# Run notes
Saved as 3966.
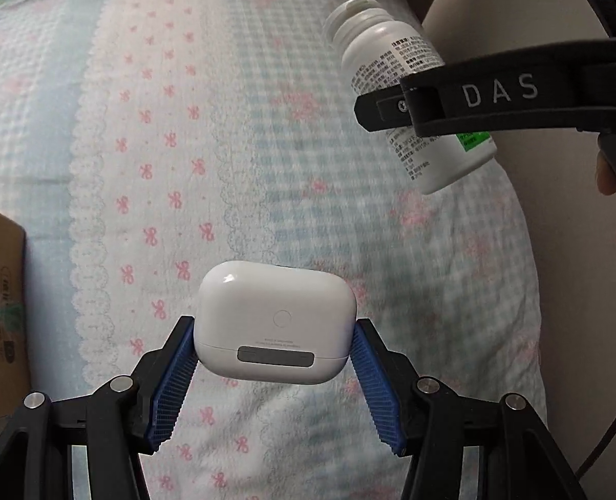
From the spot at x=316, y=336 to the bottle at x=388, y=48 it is 132 mm.
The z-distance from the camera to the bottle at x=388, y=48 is 125 mm.
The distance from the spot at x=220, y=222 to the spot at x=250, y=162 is 64 mm.
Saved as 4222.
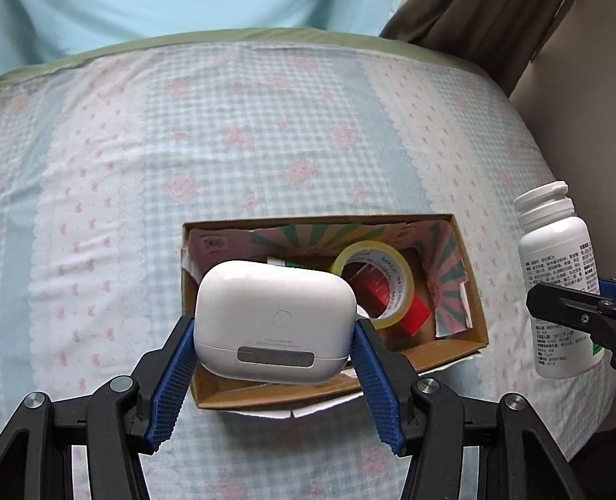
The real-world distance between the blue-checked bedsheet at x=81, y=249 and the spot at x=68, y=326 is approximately 104 mm.
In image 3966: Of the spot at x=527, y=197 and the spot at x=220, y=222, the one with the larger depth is the spot at x=527, y=197.
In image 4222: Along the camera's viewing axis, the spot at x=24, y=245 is 311 mm out.
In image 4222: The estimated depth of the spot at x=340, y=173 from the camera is 461 mm.
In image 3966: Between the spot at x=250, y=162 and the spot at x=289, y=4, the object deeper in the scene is the spot at x=289, y=4.
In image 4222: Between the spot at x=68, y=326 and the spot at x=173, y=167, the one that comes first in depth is the spot at x=68, y=326.
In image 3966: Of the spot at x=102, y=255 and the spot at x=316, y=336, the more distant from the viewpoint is the spot at x=102, y=255.
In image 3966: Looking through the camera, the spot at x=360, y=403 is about 252 mm away.
